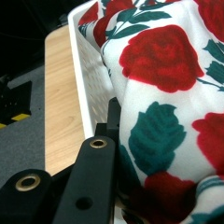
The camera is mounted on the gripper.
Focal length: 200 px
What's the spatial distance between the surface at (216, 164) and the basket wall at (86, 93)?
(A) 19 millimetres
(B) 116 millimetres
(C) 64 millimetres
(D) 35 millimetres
B
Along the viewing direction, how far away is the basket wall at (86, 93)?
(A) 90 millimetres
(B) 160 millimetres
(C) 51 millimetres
B
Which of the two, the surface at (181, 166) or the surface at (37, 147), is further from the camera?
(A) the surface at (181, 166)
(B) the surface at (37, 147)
B
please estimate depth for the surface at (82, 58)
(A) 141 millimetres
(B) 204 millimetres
B
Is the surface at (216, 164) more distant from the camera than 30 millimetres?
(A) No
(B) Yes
B
